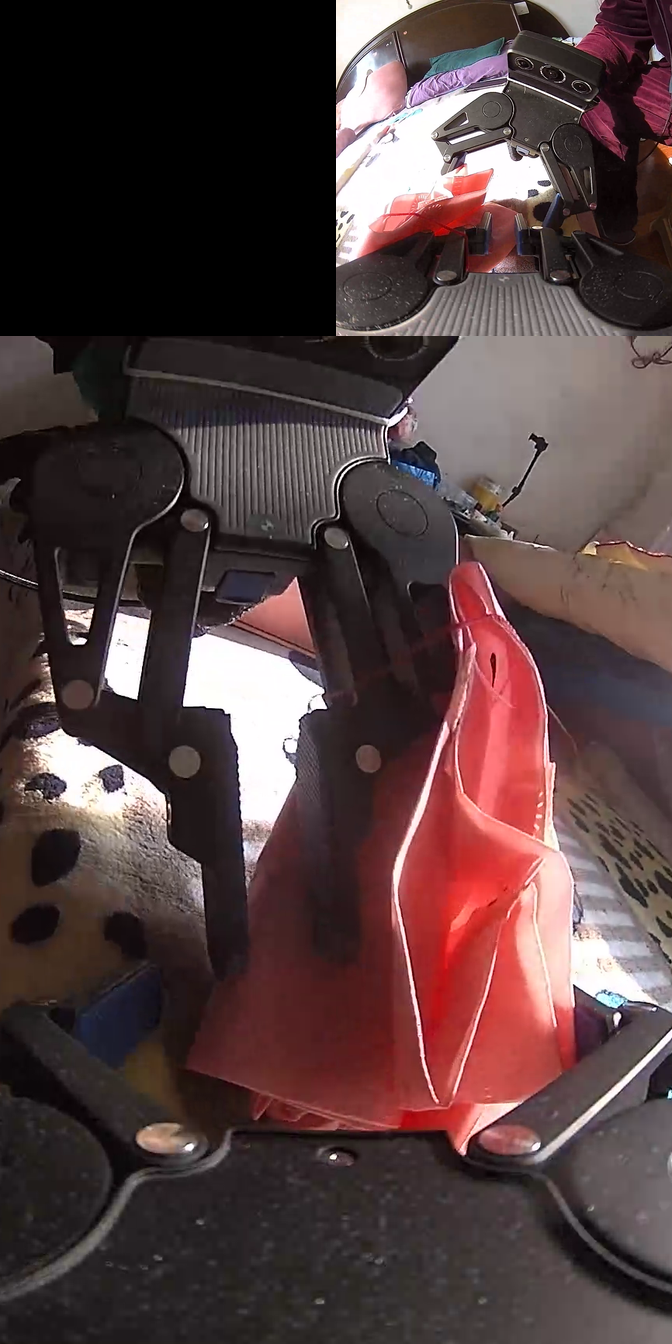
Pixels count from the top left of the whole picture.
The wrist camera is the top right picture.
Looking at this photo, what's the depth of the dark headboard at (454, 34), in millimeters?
Roughly 901 mm.
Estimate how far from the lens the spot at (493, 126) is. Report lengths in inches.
Estimated at 7.0 in.
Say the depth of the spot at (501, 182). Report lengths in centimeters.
25.1 cm from the camera.
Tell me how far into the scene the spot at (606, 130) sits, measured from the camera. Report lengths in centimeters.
Approximately 42.7 cm.
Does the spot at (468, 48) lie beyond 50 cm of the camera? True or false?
true
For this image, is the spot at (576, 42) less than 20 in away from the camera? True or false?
false
